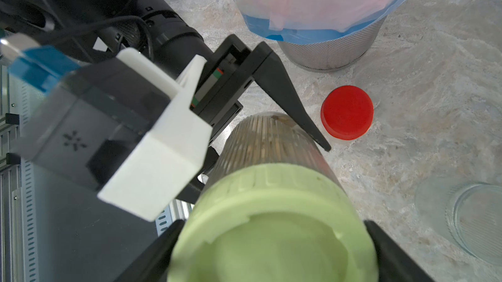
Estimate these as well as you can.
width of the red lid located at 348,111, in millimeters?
72 mm, roughly.

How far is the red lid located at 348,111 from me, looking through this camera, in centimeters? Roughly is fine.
Looks like 29 cm.

